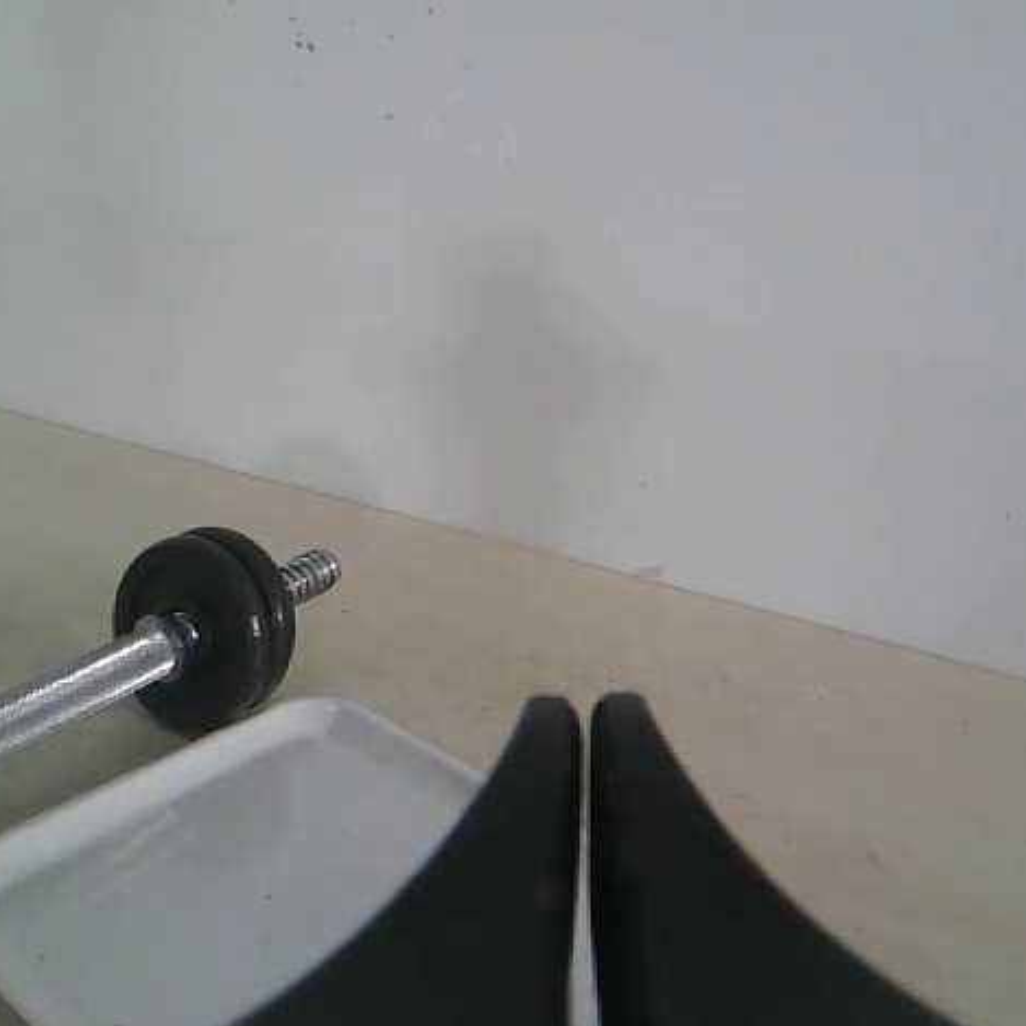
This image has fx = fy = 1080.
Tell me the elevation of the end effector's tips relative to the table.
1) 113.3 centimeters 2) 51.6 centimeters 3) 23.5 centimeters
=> 3
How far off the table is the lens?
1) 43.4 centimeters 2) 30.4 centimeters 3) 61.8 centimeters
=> 2
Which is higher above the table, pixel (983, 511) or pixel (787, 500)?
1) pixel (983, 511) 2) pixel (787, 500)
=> 1
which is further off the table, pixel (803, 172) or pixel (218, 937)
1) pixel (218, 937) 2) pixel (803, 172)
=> 2
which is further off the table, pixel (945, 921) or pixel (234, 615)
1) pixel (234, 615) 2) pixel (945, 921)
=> 1
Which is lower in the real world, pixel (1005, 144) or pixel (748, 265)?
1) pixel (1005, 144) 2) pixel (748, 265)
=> 2
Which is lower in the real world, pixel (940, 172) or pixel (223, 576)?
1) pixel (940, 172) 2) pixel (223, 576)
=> 2
